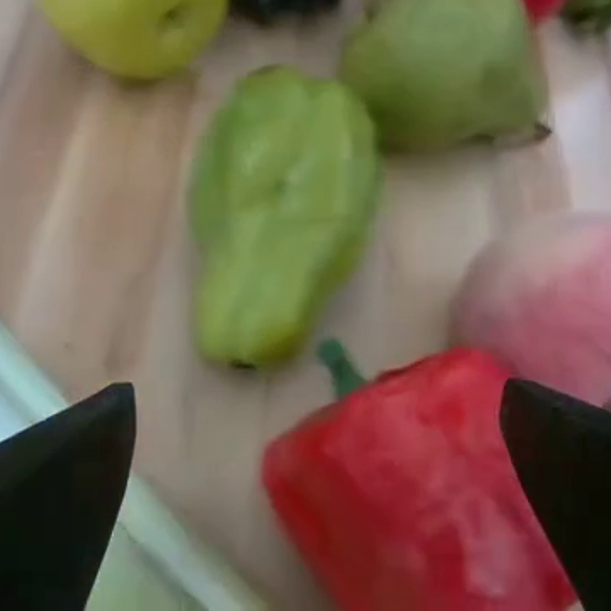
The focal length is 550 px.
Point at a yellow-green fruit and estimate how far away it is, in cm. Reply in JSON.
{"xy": [140, 36], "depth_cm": 20.3}
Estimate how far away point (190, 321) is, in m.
0.198
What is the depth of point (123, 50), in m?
0.206
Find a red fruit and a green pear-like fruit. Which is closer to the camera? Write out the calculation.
Red fruit: pixel (389, 476), depth ≈ 12.5 cm
Green pear-like fruit: pixel (284, 196), depth ≈ 17.1 cm
Depths: 12.5 < 17.1
Answer: red fruit
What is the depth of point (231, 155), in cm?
17.1
